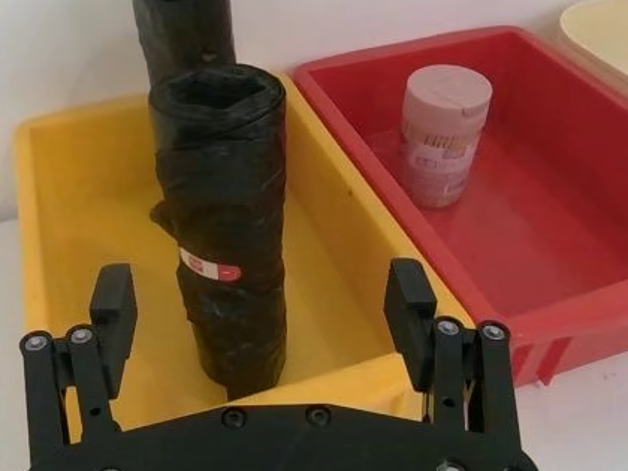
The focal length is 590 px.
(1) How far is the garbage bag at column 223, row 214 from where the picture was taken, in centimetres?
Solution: I'd say 22 cm.
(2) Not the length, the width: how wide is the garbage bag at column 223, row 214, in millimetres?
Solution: roughly 44 mm
